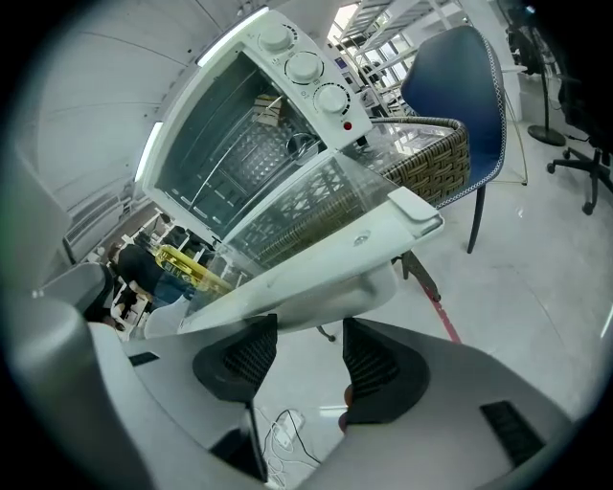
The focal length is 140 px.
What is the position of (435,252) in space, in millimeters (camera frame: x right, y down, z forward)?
(644, 37, 601)

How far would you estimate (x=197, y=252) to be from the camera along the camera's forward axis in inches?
108.57

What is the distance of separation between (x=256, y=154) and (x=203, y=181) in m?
0.183

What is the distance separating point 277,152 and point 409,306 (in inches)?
31.54

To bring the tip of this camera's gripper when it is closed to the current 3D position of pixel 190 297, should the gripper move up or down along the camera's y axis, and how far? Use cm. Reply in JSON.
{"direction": "down", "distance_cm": 32.7}

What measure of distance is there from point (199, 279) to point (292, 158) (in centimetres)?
35.2

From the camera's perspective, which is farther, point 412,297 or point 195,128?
point 412,297

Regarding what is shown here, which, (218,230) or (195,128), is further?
(218,230)

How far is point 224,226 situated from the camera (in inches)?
13.92

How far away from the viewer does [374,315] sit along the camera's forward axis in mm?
619

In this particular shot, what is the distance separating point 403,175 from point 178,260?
43.2cm

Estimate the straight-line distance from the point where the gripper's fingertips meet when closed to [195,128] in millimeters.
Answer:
375

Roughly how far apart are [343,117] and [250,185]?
15.72 inches

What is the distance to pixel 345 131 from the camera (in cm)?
18.3

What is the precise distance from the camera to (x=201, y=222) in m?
0.301

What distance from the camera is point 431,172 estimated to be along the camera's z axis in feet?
0.368

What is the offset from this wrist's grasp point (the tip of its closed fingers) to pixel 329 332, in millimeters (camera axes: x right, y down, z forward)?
(108, 402, 572)

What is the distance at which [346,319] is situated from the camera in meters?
0.087

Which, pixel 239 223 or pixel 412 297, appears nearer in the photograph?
pixel 239 223

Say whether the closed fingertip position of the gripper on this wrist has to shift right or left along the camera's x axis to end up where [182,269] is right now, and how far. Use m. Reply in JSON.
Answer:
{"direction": "left", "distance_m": 0.283}

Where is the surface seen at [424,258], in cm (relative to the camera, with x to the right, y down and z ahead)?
(58.8, 7.1, 62.1)

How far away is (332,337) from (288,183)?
0.718 m

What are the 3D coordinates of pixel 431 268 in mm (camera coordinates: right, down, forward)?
(591, 114, 573)

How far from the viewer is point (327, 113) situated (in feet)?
0.541

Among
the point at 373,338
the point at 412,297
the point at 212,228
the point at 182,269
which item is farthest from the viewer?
the point at 412,297

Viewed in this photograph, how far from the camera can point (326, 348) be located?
0.628 meters

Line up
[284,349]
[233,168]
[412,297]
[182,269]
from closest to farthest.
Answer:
[182,269] < [233,168] < [412,297] < [284,349]
